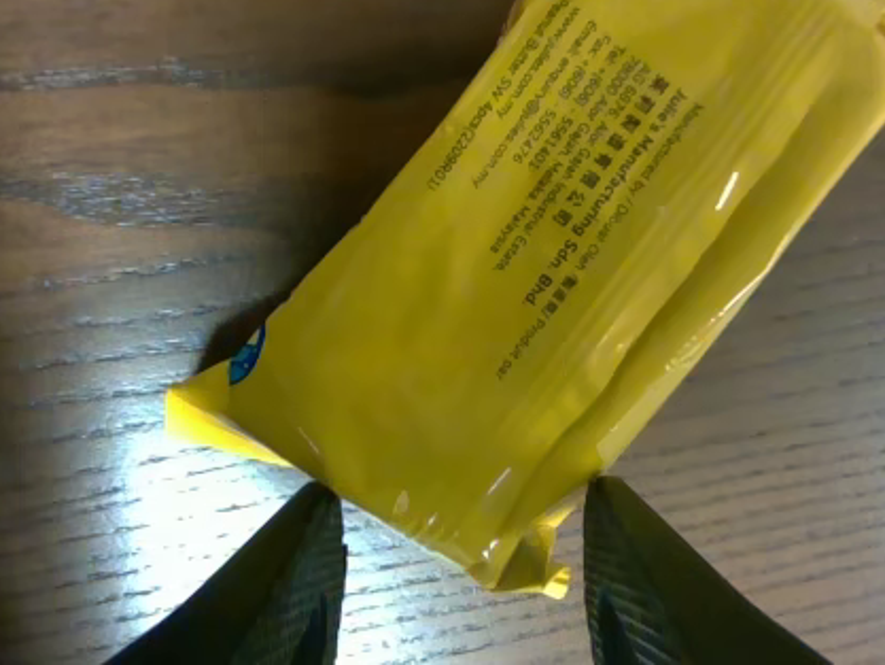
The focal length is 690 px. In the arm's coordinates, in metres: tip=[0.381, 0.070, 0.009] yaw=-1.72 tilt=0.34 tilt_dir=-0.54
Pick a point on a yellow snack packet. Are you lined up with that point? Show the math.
Yellow snack packet: at (472, 355)
Going straight down, the gripper lands at: (452, 532)
Error right in the image ≈ 0.002 m
Error up in the image ≈ 0.025 m
Image right, in the arm's axes = (cos(yaw), sin(yaw)) = (cos(-1.72), sin(-1.72)) = (-0.149, -0.989)
Image up, in the arm's axes = (-sin(yaw), cos(yaw)) = (0.989, -0.149)
Move = error right × image right + error up × image up = 0.002 × (-0.149, -0.989) + 0.025 × (0.989, -0.149) = (0.024, -0.006) m
Target = tip + move = (0.381, 0.070) + (0.024, -0.006) = (0.405, 0.064) m
Length of the move = √(0.024² + (-0.006)²) = 0.025 m
Lined up (within 0.02 m)? 0.025 ≥ 0.02, so no
